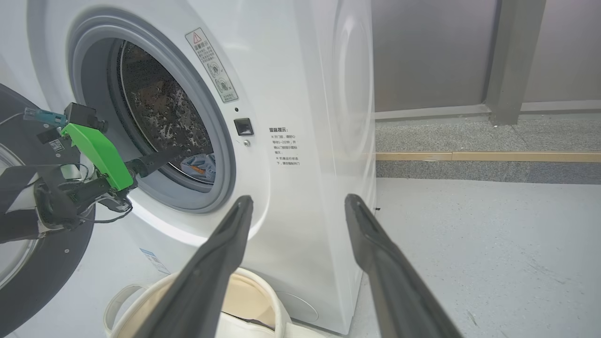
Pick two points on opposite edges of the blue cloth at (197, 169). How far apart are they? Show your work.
Physical span ≈ 5.6 cm
Endpoints: (197, 154), (198, 179)
Apparent span = √((198 − 197)² + (179 − 154)²) = 25 px
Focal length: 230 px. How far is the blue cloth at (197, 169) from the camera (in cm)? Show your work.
Depth = focal length × physical span ÷ apparent span = 230 × 5.6 ÷ 25 = 51.5 cm
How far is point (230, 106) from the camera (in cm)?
28.8
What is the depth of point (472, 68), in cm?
90.4
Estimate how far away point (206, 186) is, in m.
0.489
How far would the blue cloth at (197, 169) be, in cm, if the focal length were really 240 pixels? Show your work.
Depth = focal length × physical span ÷ apparent span = 240 × 5.6 ÷ 25 = 53.8 cm
